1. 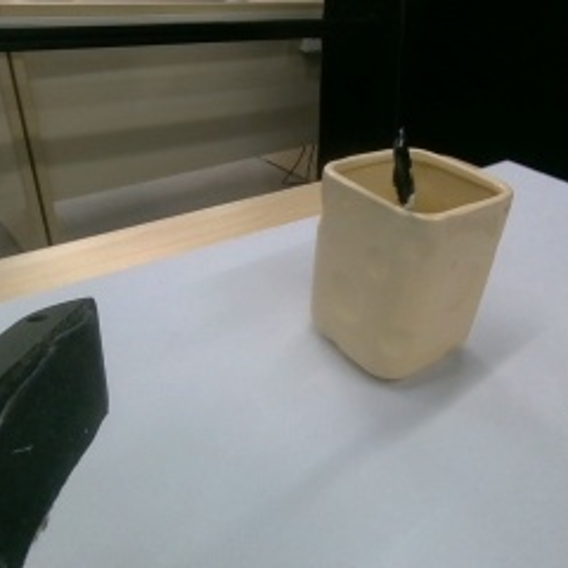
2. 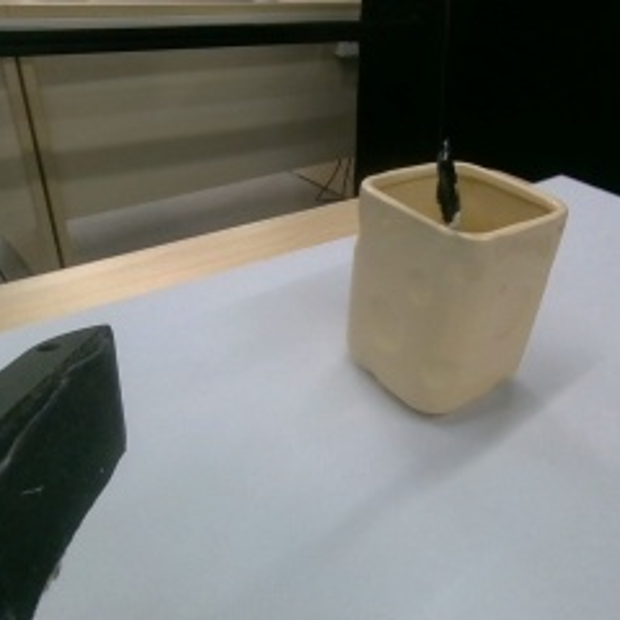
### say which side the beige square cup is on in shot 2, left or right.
right

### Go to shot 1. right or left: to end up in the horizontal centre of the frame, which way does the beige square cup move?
left

